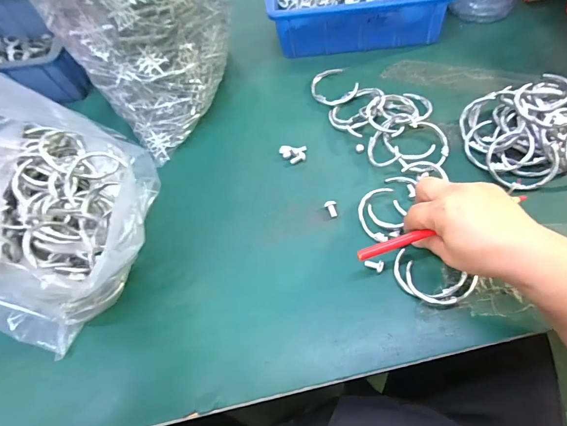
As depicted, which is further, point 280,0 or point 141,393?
point 280,0

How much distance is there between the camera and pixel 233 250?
0.380 metres

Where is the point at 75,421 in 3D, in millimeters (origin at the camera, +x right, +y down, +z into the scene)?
(-172, 174, 316)

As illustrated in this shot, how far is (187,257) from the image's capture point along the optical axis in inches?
15.10

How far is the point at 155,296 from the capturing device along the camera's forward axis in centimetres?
36.7

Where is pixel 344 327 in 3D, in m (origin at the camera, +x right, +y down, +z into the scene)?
(0.057, 0.105, 0.319)

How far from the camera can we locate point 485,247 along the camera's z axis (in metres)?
0.251

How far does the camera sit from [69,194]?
0.355m

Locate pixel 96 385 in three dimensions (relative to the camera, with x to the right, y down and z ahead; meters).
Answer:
(-0.163, 0.152, 0.331)

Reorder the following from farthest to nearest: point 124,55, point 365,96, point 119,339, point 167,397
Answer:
1. point 365,96
2. point 124,55
3. point 119,339
4. point 167,397

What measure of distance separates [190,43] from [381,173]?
256mm

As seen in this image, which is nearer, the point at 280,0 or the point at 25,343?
the point at 25,343

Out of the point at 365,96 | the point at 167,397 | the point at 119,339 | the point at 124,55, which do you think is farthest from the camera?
the point at 365,96

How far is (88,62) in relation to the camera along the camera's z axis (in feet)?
1.322

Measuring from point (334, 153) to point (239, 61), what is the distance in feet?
0.738

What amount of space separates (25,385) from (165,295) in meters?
0.134

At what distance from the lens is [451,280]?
31.9cm

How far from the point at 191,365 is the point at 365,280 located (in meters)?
0.177

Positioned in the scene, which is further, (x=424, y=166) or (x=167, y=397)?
(x=424, y=166)

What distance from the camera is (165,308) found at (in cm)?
36.0

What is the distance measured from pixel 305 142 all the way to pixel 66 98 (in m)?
0.343

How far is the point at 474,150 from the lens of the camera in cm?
37.6

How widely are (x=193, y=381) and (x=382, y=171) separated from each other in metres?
0.279
